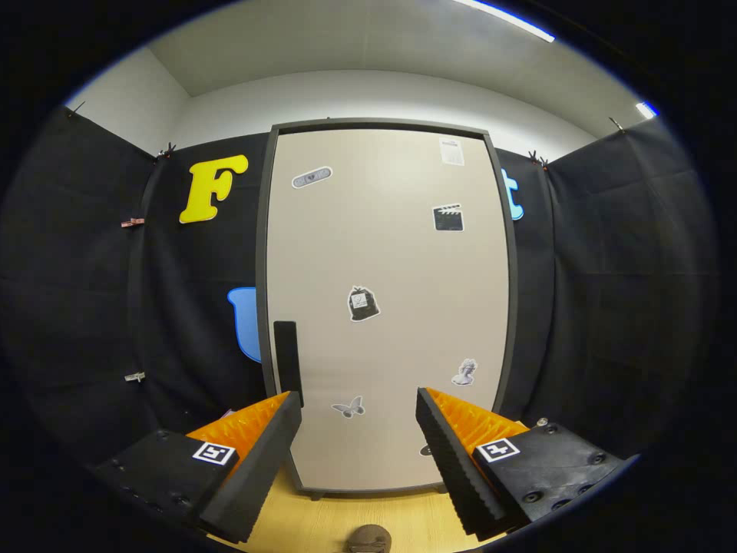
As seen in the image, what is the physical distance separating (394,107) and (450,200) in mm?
921

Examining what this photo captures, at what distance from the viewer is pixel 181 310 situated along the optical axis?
0.692 m

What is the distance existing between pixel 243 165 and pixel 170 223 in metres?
0.379

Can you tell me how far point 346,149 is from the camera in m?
0.327

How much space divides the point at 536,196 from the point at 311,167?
0.960 metres

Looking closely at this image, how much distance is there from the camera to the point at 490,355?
317 mm

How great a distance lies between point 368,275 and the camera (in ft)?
1.046

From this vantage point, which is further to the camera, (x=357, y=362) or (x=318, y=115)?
(x=318, y=115)

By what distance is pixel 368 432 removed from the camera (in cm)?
31.0

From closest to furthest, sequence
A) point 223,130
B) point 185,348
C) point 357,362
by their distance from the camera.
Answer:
point 357,362, point 185,348, point 223,130

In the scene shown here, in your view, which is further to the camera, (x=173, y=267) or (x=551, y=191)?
(x=551, y=191)

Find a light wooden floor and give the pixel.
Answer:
[330,523]

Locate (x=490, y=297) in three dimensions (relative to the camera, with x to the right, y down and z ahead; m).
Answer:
(0.170, 0.032, 0.321)

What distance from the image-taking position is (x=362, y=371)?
0.312 meters

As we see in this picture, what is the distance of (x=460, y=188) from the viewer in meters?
0.329

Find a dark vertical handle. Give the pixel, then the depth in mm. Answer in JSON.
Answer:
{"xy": [288, 360], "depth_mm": 308}

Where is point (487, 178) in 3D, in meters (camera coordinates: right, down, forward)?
(0.184, -0.175, 0.331)

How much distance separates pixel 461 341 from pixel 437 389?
0.085 m

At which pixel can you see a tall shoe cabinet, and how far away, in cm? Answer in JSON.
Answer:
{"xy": [387, 253], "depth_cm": 32.1}

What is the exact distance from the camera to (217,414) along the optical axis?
0.668m
